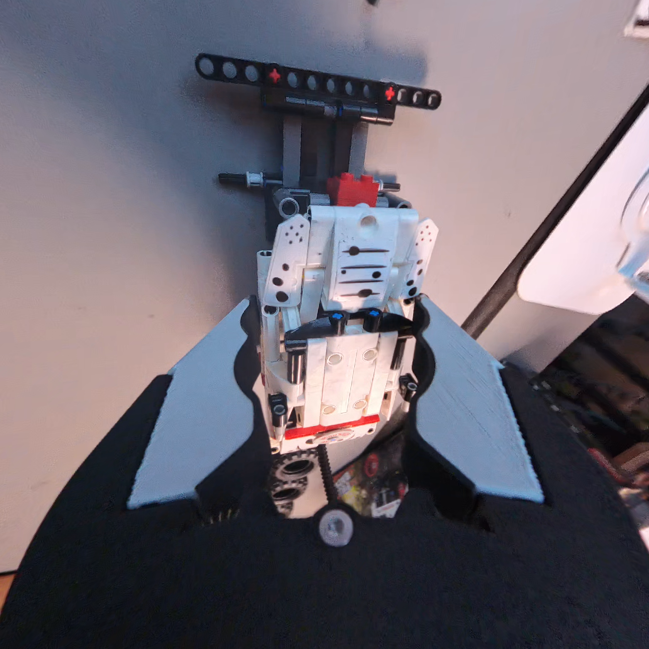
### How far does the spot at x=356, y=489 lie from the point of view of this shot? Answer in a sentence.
Seen from the camera, the spot at x=356, y=489 lies at a depth of 0.364 m.

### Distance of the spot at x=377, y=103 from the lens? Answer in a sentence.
The distance from the camera to the spot at x=377, y=103 is 0.137 m.

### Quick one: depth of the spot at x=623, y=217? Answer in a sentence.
The distance between the lens and the spot at x=623, y=217 is 0.229 m.

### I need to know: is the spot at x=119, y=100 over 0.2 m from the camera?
no

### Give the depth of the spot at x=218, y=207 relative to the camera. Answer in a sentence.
The z-distance from the camera to the spot at x=218, y=207 is 0.163 m.

